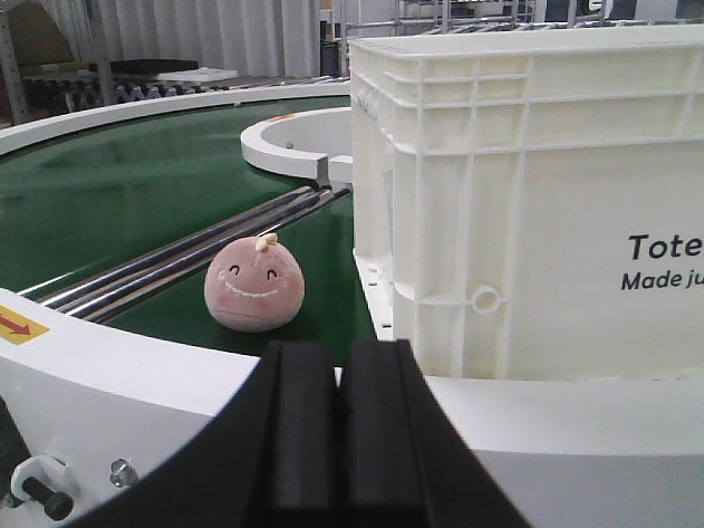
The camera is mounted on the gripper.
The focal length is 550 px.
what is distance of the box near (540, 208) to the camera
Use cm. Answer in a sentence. The depth of the box near (540, 208) is 30.6 cm.
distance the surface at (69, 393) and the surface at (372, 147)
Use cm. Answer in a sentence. As the crow flies, the surface at (69, 393) to the surface at (372, 147) is 30.5 cm.
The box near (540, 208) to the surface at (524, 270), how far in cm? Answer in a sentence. Taking depth into account, the box near (540, 208) and the surface at (524, 270) are 3.8 cm apart.
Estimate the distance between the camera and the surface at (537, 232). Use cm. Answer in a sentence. The surface at (537, 232) lies at roughly 31.2 cm from the camera.
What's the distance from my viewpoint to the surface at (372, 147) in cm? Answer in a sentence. From where the picture was taken, the surface at (372, 147) is about 49.2 cm away.
